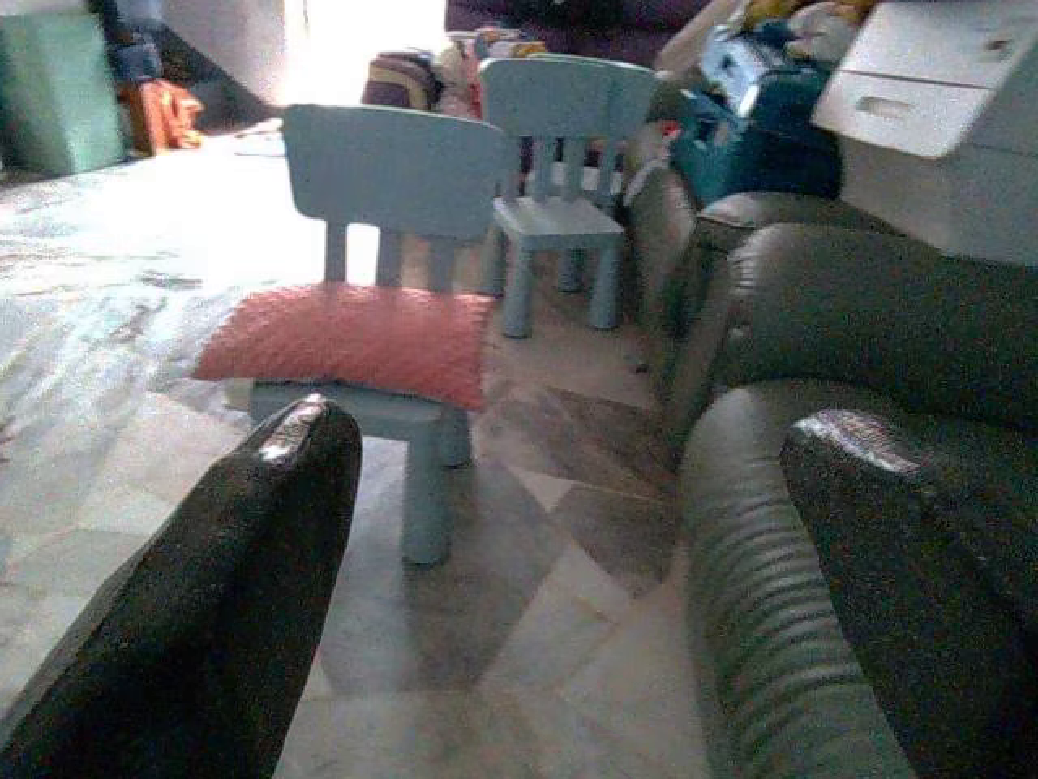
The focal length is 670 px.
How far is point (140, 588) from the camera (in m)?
0.061
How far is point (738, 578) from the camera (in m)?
0.639
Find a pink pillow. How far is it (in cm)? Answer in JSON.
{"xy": [394, 340], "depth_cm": 97.5}
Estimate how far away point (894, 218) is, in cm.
97.6
